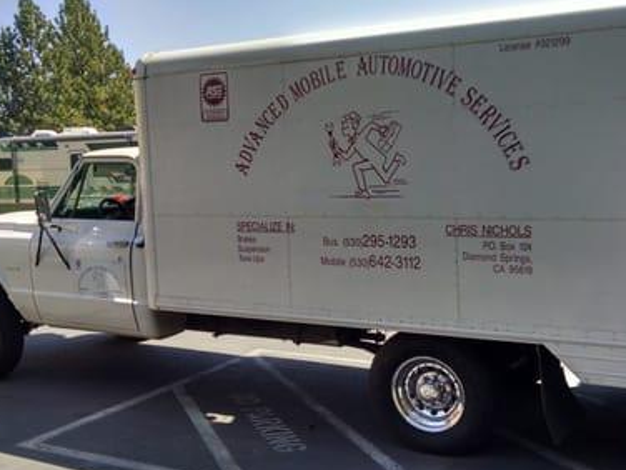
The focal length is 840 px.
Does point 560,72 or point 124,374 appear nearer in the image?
point 560,72

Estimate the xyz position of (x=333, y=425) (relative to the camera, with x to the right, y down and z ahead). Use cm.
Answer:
(15, 139, 608)

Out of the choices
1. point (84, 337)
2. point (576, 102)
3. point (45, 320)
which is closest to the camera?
point (576, 102)

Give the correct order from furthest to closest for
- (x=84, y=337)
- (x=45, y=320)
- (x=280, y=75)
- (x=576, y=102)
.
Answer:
(x=84, y=337)
(x=45, y=320)
(x=280, y=75)
(x=576, y=102)

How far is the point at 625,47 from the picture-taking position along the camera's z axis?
14.8ft

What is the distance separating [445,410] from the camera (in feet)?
17.6

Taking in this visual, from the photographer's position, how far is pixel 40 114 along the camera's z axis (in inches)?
2095

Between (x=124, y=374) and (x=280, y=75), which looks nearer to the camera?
(x=280, y=75)

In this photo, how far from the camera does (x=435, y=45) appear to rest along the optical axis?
16.6 ft

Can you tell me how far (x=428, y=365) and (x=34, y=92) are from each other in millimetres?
54982

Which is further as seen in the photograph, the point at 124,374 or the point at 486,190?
the point at 124,374

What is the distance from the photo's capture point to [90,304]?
6764mm

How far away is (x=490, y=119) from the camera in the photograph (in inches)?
194

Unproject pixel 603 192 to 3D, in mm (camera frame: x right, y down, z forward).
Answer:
(1590, -232, 4656)

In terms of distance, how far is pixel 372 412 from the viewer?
21.0ft

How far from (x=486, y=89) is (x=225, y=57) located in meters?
1.86

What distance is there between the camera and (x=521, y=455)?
5384 millimetres

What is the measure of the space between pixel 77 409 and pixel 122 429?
73 centimetres

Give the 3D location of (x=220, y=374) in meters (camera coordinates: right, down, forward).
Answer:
(-0.85, 1.28, 7.68)

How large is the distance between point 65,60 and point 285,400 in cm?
4325

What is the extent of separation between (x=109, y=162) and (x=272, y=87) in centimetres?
194

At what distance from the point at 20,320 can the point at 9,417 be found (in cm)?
137

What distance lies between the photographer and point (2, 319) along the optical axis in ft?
24.0
